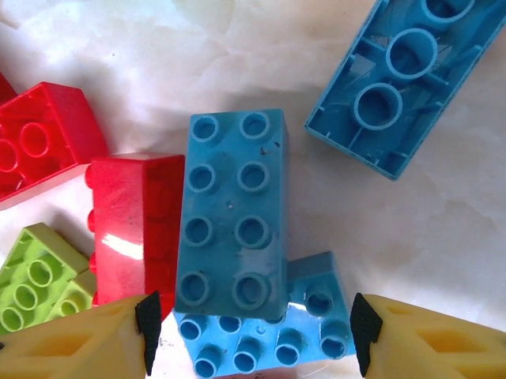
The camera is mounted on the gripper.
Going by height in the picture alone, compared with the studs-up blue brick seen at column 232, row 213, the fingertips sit lower.
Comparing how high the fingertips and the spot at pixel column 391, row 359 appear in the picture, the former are higher.
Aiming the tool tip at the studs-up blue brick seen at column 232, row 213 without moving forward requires 0.7 cm to the left and 2.7 cm up.
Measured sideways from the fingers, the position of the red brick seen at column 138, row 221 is 3.8 cm to the left.
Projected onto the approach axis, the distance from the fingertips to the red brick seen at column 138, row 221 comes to 1.8 cm.
